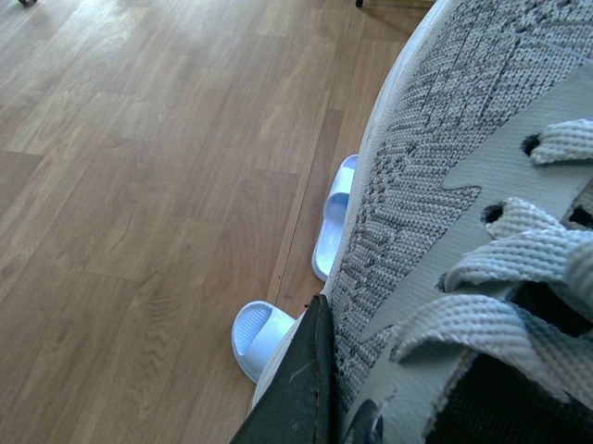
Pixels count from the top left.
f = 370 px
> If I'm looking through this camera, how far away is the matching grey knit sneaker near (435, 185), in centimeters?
About 7.8 cm.
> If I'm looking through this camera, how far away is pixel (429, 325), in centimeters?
About 6.1 cm.
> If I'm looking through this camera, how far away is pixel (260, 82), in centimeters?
About 80.7 cm.
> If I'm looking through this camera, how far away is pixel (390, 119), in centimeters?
About 10.7 cm.
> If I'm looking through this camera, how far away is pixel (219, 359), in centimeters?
About 54.7 cm.
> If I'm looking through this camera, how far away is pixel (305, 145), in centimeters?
About 70.4 cm.
